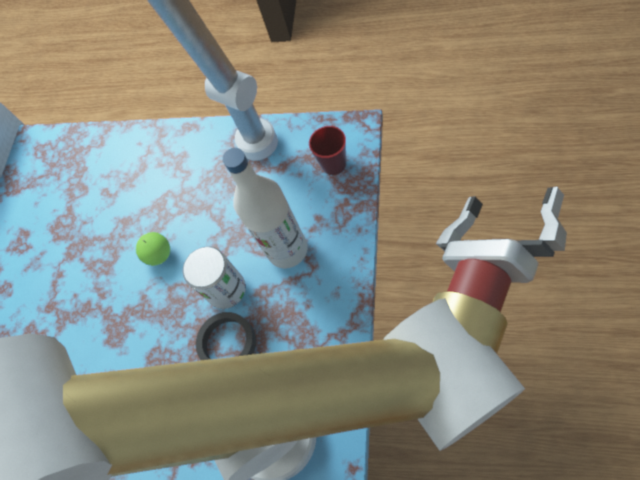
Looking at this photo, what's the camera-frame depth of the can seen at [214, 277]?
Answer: roughly 872 mm
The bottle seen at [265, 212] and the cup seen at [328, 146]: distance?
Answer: roughly 284 mm
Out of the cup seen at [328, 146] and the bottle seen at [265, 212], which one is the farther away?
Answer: the cup
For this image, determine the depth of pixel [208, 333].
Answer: roughly 945 mm
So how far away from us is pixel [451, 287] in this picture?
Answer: roughly 579 mm
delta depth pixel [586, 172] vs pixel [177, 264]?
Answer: roughly 739 mm
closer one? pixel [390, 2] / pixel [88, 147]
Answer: pixel [88, 147]
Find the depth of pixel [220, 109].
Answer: roughly 2134 mm
